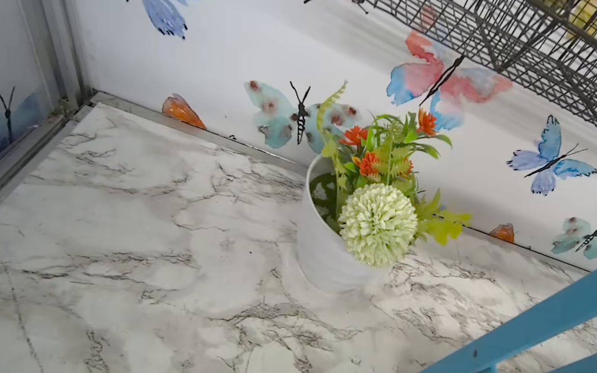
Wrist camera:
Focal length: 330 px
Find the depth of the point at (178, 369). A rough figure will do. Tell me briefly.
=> About 31 centimetres from the camera.
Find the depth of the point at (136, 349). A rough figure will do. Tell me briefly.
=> About 31 centimetres from the camera.
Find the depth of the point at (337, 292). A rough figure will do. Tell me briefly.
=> About 38 centimetres from the camera.
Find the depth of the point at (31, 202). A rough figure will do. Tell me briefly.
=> About 38 centimetres from the camera.
